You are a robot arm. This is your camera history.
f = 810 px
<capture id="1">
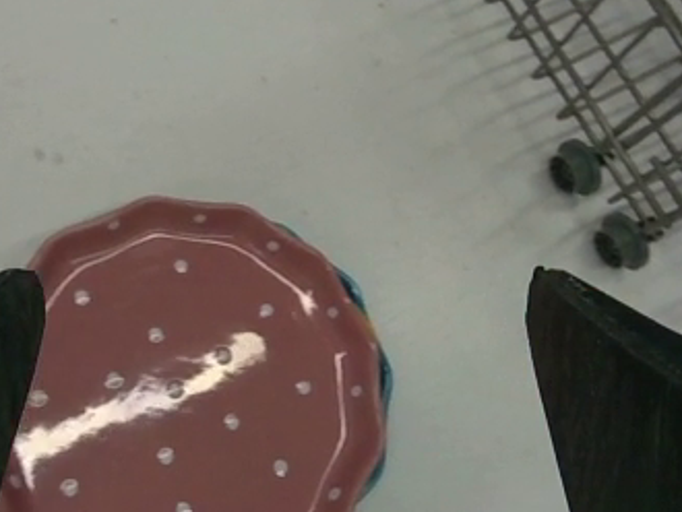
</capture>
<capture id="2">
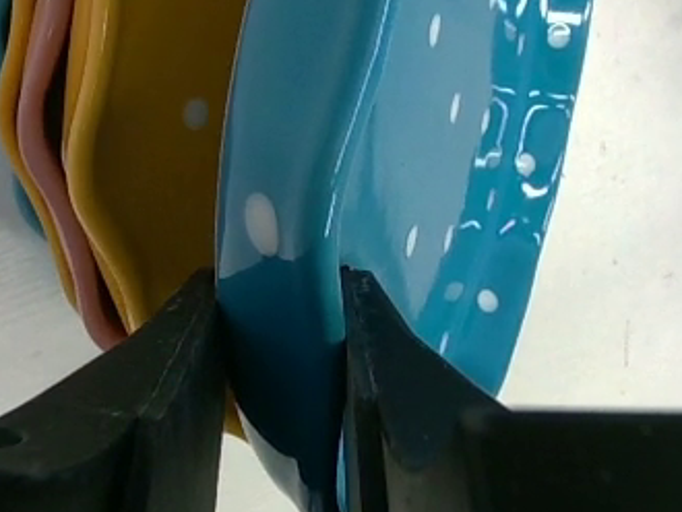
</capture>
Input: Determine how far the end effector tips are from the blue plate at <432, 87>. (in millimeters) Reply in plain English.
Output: From the end effector fingertips to the blue plate at <432, 87> it is 81 millimeters.
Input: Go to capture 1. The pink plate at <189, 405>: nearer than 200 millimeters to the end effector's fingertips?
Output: nope
